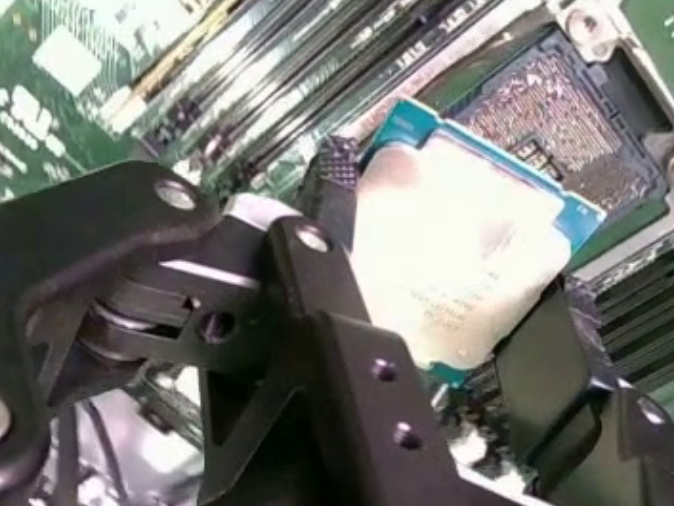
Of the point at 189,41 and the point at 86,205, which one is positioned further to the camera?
the point at 189,41

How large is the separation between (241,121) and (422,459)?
0.135 metres

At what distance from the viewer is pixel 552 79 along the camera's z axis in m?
0.180

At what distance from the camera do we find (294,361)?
90 mm

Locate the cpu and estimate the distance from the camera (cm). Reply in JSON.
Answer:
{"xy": [455, 249], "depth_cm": 14.3}

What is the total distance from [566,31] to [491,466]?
12.9cm

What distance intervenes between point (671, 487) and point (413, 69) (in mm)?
121

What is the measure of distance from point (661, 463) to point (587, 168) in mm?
102

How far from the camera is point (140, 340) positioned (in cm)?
10.1

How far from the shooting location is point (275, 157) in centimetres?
20.0

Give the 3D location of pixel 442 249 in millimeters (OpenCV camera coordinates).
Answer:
(20, -1, 143)

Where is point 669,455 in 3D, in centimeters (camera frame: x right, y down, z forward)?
(4.8, 2.9, 10.5)

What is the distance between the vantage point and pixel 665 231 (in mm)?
198

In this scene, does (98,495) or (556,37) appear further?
(98,495)

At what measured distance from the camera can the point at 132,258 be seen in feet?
0.306

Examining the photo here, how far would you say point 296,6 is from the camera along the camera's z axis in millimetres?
179

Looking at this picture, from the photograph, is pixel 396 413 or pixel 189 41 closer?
pixel 396 413

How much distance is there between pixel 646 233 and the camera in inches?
7.84
